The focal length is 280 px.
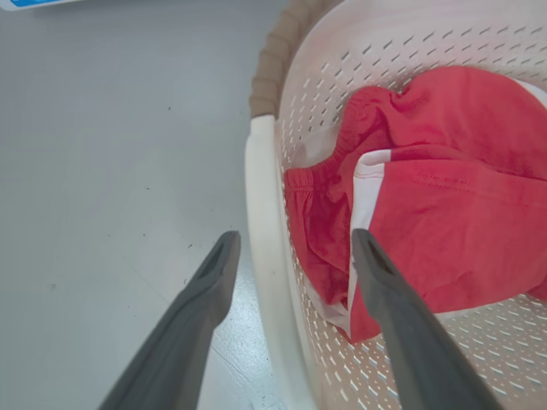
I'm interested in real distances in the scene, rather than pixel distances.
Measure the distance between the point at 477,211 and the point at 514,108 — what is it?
0.258ft

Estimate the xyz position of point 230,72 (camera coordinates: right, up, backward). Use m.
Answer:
(-0.038, 0.117, -0.253)

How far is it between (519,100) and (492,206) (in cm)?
7.8

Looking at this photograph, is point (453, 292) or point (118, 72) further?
point (118, 72)

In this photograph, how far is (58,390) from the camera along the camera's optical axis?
252 mm

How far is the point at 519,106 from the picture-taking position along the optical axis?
0.546 ft

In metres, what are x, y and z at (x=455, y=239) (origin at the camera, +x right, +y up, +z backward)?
(0.109, -0.020, -0.156)

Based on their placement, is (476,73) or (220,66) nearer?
(476,73)

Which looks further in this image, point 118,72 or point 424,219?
point 118,72

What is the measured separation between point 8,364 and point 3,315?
0.047 meters

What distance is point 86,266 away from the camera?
0.254 metres

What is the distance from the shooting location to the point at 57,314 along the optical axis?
0.832 ft

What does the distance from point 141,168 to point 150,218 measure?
45 millimetres

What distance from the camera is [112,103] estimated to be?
25.2 centimetres

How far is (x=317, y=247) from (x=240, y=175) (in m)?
0.102

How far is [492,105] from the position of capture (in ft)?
0.556

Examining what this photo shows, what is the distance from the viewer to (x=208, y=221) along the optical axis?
0.254 meters

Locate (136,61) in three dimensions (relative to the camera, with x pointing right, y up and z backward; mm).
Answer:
(-117, 123, -252)

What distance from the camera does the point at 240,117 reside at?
254mm

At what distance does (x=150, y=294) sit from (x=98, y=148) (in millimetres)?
134

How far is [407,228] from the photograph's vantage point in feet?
0.529
